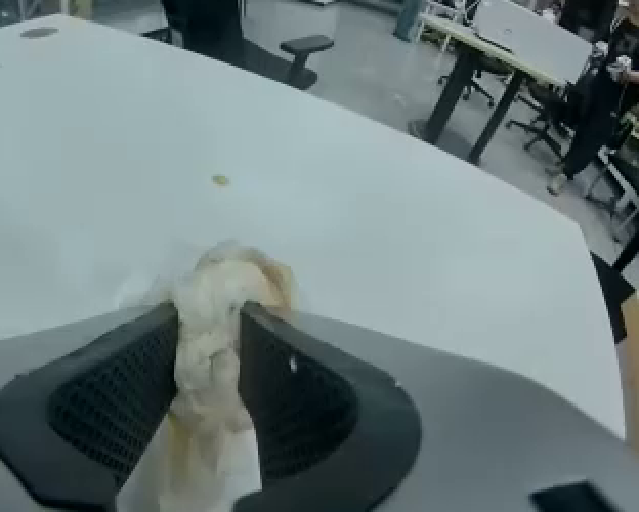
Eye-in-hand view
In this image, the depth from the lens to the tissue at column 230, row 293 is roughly 0.11m.
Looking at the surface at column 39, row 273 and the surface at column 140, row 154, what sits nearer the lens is the surface at column 39, row 273.
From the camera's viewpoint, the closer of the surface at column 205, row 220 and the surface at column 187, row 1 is the surface at column 205, row 220.
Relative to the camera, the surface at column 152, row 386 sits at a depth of 0.09m.
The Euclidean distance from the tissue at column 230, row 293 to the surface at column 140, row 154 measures 0.13m.
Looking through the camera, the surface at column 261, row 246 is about 0.17m away.
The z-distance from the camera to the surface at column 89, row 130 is 0.17m.
